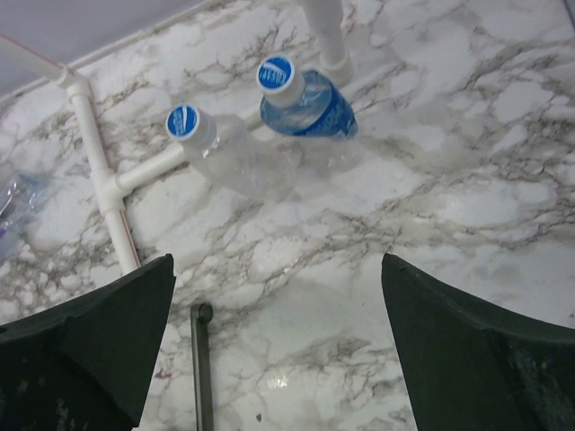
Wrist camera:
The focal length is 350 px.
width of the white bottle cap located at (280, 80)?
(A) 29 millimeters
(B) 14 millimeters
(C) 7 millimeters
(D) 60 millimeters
A
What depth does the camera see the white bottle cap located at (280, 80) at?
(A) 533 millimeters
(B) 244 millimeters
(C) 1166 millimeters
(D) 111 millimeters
B
